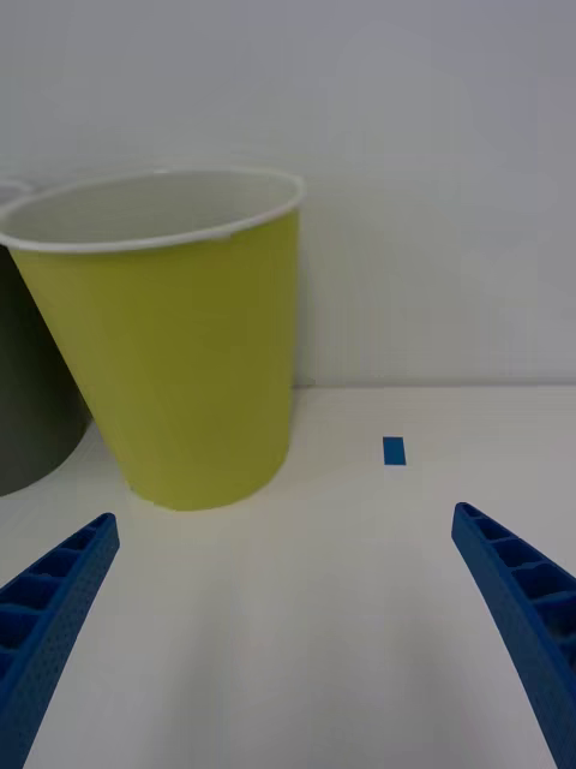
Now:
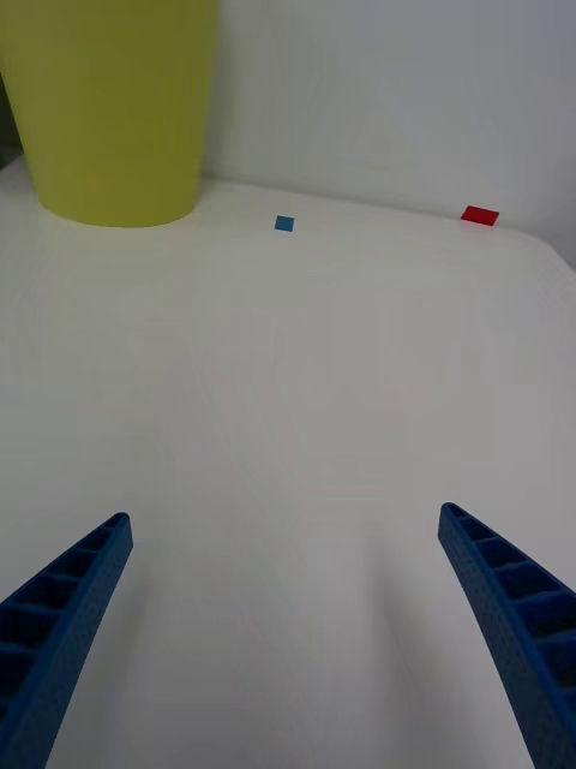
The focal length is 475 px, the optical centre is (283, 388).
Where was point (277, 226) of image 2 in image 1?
[386, 460]
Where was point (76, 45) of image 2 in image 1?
[151, 376]
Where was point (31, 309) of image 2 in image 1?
[136, 711]
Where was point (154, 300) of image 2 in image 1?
[275, 657]
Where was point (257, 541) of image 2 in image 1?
out of view
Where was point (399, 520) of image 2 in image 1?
out of view
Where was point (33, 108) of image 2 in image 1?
[111, 425]
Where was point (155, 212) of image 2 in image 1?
[250, 483]
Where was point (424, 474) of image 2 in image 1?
out of view
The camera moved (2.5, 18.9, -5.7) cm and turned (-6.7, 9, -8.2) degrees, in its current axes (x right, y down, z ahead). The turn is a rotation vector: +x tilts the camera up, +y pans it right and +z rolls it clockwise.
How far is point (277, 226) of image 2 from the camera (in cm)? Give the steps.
Match in image 1: (386, 460)
Lens distortion: small
With the camera's turn undone = (386, 460) rotated by (6.7, -9, 8.2) degrees = (302, 411)
Parallax in y = 411 - 226 = 185 px
Pixels from centre = 411 - 388 = 23 px
Depth = (focal length * move down - pixels from centre * move ahead) / parallax = (475 * 18.9 - 23 * (-5.7)) / 185 = (8977.5 - (-131.1)) / 185 = 9108.6 / 185 = 49.2 cm
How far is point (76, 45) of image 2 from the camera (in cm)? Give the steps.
Match in image 1: (151, 376)
Lens distortion: too large to triangulate
Depth ≈ 33.2 cm
